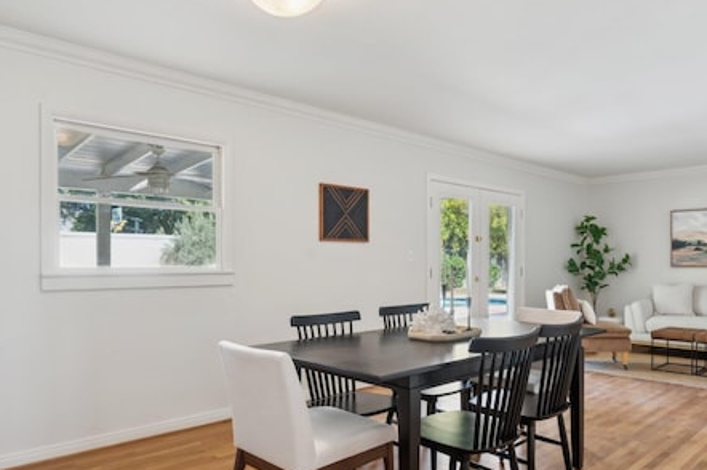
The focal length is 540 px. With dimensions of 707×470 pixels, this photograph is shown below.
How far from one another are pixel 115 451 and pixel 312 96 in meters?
2.86

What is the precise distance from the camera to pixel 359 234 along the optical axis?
5.01m

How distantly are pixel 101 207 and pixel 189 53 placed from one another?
3.71ft

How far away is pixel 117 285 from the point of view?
3.54 m

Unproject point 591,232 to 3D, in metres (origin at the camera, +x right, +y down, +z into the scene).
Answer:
(3.49, -0.03, 7.80)

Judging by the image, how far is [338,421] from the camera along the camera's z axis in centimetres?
226

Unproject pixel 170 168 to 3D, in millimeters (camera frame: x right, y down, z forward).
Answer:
(-1293, -463, 3924)

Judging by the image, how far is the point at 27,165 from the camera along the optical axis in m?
3.26

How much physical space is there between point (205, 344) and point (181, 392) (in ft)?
1.20

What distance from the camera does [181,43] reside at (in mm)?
3319

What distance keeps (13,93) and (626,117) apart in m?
4.63

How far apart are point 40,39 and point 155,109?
739mm

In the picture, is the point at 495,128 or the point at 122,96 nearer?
the point at 122,96

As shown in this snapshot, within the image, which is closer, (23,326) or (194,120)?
(23,326)

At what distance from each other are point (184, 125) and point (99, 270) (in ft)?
3.79

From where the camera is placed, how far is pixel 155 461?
3.18 meters

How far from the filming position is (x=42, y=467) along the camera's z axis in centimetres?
309

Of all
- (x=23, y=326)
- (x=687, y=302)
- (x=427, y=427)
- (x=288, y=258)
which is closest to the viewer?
(x=427, y=427)

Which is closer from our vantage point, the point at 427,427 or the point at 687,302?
the point at 427,427

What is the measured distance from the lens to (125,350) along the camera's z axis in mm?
3558

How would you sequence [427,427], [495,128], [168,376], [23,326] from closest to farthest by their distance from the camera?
[427,427] < [23,326] < [168,376] < [495,128]

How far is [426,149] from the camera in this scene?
5.72 meters

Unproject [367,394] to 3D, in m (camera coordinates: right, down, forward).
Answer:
(0.08, 0.89, 2.97)
